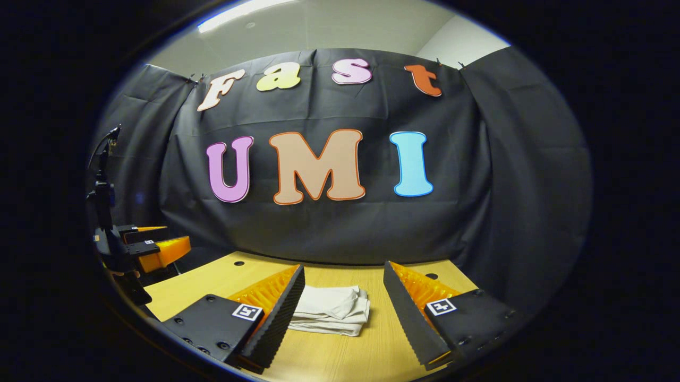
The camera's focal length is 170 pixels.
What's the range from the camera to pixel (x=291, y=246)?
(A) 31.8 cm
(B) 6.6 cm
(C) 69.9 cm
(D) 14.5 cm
C
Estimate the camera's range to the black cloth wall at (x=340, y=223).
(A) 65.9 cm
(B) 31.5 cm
A
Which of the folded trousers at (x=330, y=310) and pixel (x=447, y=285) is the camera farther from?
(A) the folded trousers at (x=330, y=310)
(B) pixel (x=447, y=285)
B
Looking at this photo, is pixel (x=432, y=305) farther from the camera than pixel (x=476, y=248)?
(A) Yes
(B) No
B
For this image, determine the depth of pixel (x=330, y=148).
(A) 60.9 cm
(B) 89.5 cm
A
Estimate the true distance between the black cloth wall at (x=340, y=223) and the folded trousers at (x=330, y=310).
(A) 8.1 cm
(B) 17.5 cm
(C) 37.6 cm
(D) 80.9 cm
C
